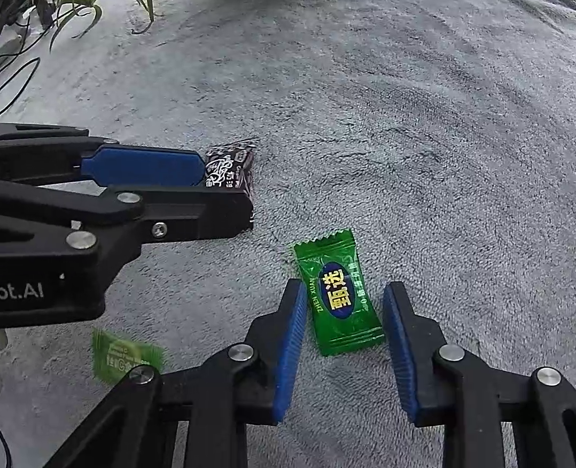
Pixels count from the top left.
The grey blanket at pixel (446, 110) is how far from the camera?
Answer:
14.7 centimeters.
Is the spot at (210, 165) further back in the scene than the green candy at pixel (340, 300)? True or false?
Answer:
True.
What is the depth value of the spot at (172, 329)?
Answer:
13.9 centimeters.
The spot at (457, 393) — depth?
Answer:
6.1 centimeters.
Depth to the spot at (246, 398), please.
Answer:
7.1 centimeters.
Depth reading at the spot at (447, 71)?
Answer:
15.9 centimeters.
What distance is there between the grey blanket at pixel (446, 110) and the green candy at pixel (340, 300)?
Answer:
11.1 centimeters.
